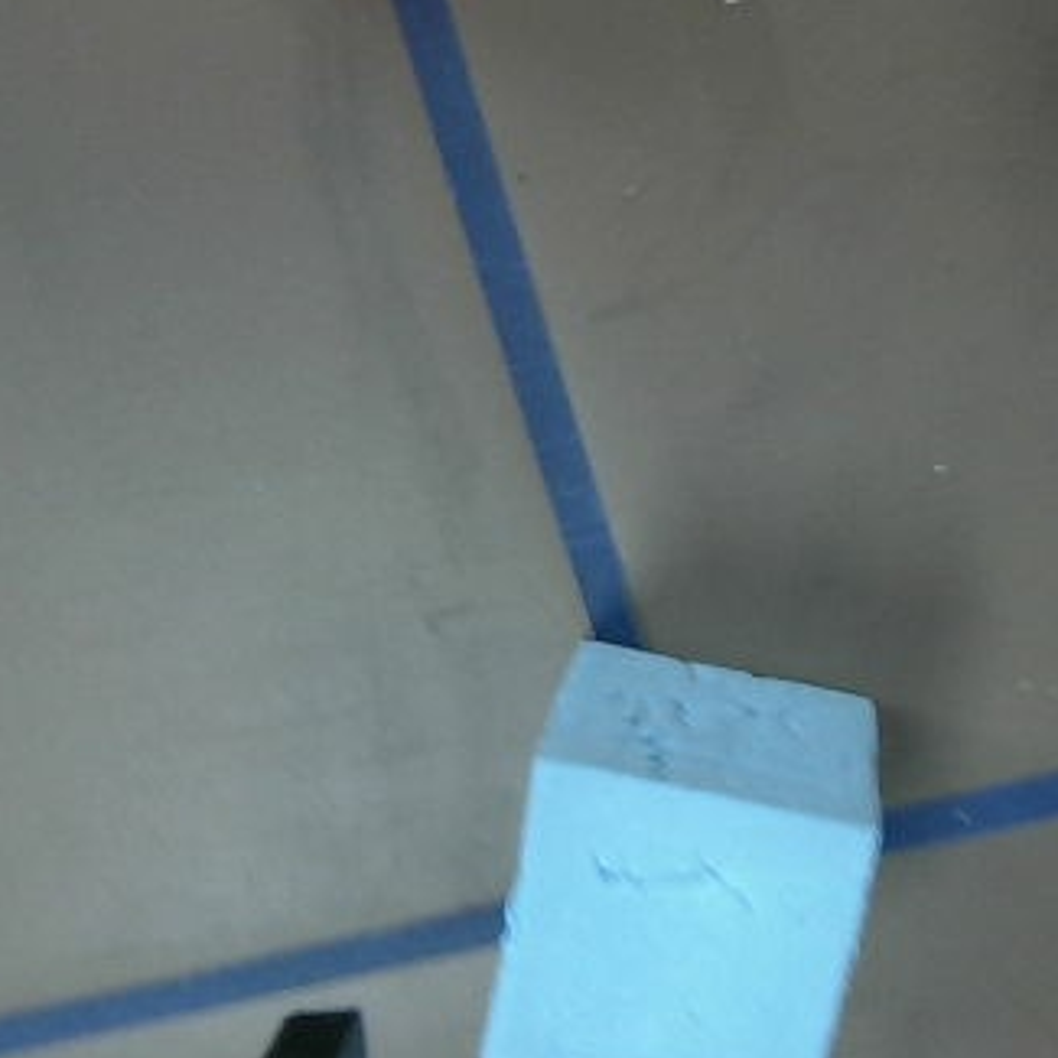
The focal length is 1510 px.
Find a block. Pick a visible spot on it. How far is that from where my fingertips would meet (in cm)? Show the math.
Where the fingertips would meet: at (821, 1047), depth ≈ 16.0 cm
Block: at (704, 802), depth ≈ 24.3 cm
Ahead = object depth - fingertip depth = 24.3 - 16.0 = 8.3 cm
Right of the fingertips ≈ -1.3 cm
Down from the fingertips ≈ -0.8 cm
Straight-line distance = √(ahead² + right² + down²) = √(8.3² + (-1.3)² + (-0.8)²) = 8.4 cm
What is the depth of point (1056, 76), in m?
0.258
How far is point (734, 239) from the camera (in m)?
0.269
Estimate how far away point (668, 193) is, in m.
0.268
